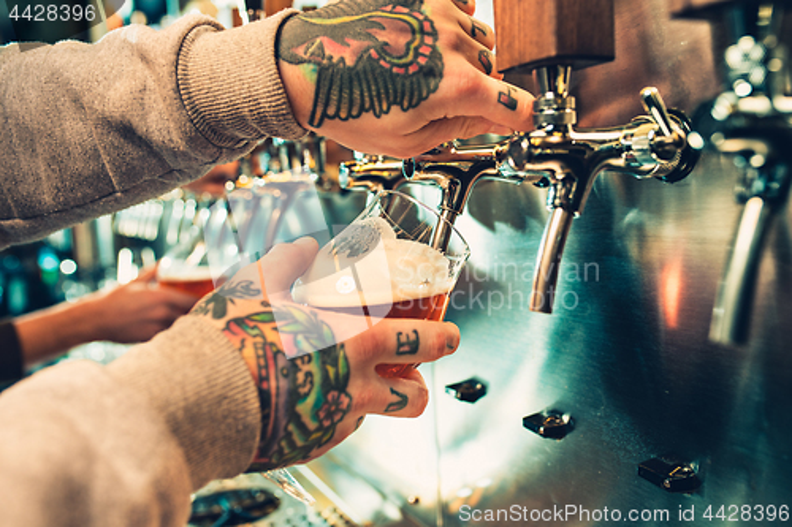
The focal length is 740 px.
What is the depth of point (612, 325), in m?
0.509
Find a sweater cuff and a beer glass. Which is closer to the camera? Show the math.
Sweater cuff: at (198, 396), depth ≈ 35.6 cm
Beer glass: at (387, 266), depth ≈ 40.1 cm
Compare the depths: 35.6 < 40.1
Closer: sweater cuff
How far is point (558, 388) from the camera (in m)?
0.552
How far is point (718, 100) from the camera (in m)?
0.428
